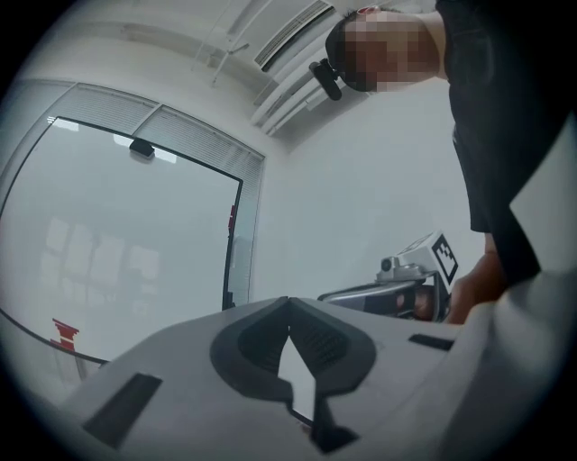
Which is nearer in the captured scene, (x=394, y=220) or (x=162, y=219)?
(x=162, y=219)

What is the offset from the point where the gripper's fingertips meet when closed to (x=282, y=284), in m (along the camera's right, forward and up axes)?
(-0.058, 0.945, -0.376)

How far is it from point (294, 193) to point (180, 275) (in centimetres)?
108.6

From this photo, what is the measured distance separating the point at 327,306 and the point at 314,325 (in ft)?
0.068

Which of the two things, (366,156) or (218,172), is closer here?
(218,172)

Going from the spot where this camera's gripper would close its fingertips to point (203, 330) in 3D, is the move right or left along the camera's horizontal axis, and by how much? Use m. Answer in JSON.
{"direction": "left", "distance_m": 0.049}

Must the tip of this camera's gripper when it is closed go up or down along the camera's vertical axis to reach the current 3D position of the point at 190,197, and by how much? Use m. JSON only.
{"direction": "up", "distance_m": 0.199}

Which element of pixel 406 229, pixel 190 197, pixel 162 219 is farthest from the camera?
pixel 406 229

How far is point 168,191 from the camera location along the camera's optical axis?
1.453ft

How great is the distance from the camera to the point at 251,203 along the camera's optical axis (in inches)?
42.32

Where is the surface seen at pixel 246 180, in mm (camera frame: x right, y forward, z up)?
(-362, 1098, 435)

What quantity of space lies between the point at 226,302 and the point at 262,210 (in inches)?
30.50

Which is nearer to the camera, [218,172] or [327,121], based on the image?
[218,172]

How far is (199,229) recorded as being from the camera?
0.514 metres

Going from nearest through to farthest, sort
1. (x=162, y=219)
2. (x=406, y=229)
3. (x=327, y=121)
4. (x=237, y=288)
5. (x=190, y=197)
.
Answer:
(x=162, y=219) → (x=190, y=197) → (x=406, y=229) → (x=237, y=288) → (x=327, y=121)

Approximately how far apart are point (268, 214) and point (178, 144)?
2.981 ft

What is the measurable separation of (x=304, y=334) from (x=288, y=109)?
1648mm

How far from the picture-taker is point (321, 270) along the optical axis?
2.830ft

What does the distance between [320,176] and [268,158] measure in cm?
59.1

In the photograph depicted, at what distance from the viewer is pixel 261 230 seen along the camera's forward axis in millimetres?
1064

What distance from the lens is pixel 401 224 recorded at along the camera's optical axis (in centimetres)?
61.1

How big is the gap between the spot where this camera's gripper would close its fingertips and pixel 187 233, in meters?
0.557

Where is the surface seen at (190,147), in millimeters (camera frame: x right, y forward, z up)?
(-744, 801, 638)

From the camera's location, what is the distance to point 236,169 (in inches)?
41.47

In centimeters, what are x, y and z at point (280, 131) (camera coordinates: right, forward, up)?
(-10.6, 156.2, 133.1)

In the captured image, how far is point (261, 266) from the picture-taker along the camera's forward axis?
99.0cm

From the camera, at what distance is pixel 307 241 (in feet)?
3.284
